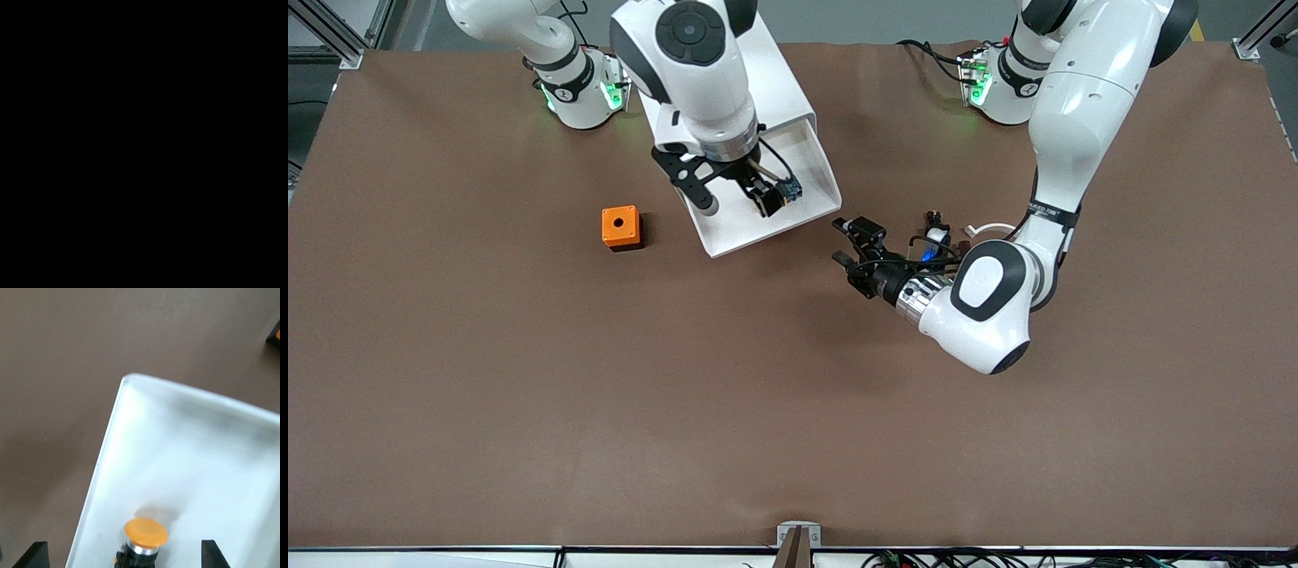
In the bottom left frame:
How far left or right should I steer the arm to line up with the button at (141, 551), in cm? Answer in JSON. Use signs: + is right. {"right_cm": 1.1}
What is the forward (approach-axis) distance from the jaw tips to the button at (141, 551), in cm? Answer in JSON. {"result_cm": 5.0}
